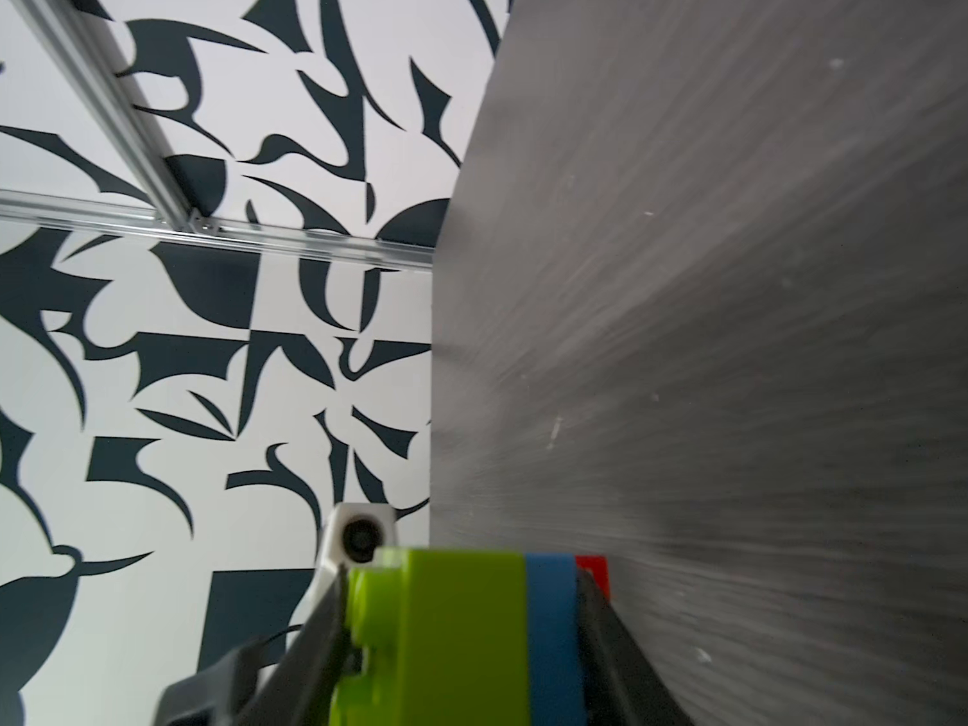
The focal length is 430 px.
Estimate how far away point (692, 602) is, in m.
0.129
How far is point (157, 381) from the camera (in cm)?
64.5
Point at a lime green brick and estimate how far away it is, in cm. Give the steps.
Location: (437, 604)
Edges: (353, 637), (526, 637)
Apparent span = 526 − 353 = 173 px
Actual span ≈ 2.7 cm
Depth = focal length × actual span / apparent span = 430 × 2.7 / 173 = 6.7 cm
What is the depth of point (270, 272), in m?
0.730
